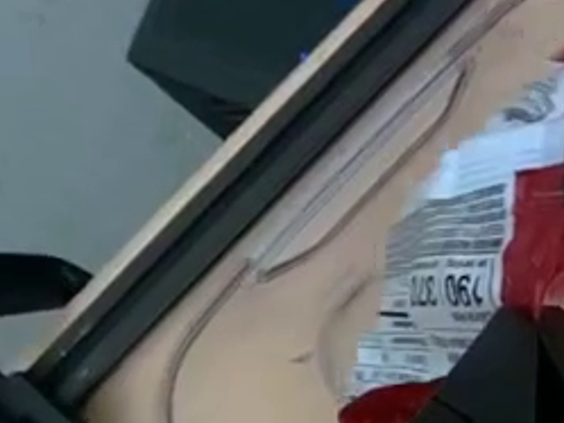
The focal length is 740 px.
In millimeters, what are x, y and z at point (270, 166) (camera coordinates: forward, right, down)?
(277, -3, -17)

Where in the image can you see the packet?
[533,279]

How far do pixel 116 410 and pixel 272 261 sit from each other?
0.268ft

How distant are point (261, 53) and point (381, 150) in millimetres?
406

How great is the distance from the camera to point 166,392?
0.294 meters

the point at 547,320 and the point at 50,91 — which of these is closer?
the point at 547,320

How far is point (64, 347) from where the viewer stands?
29.2cm

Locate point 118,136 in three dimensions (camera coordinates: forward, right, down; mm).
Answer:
(1242, -246, -118)

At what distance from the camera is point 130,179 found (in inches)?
48.50

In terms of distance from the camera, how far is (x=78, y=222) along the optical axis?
1.254 m

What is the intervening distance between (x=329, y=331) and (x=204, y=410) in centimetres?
5.6

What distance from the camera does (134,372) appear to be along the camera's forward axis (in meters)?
0.297

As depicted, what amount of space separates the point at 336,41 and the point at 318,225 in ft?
0.224

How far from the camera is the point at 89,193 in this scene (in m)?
1.251

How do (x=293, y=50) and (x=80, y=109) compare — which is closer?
(x=293, y=50)

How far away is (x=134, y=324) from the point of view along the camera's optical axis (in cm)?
29.0

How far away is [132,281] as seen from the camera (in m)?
0.288

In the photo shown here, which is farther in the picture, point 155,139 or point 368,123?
point 155,139
